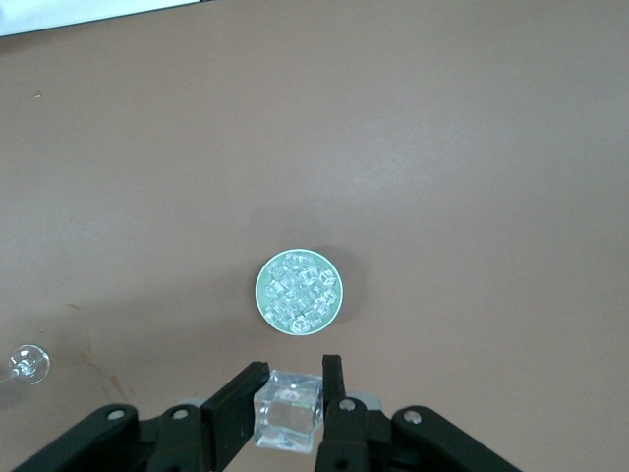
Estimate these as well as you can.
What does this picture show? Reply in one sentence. A black two-fingered gripper holds a clear, ice-like cube above a plain brownish surface, near a small pale green bowl filled with little clear cubes.
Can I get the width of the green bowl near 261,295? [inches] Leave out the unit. 5.4
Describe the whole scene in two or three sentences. A plain grey-brown surface fills most of the view, with a small, round, pale green container of clear cubes near the middle. At the bottom, a black gripper has a larger transparent cube between its fingers. A clear, round glass-like object sits at the left edge, and a pale, bright strip crosses the top left corner.
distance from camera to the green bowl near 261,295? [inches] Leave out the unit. 23.6
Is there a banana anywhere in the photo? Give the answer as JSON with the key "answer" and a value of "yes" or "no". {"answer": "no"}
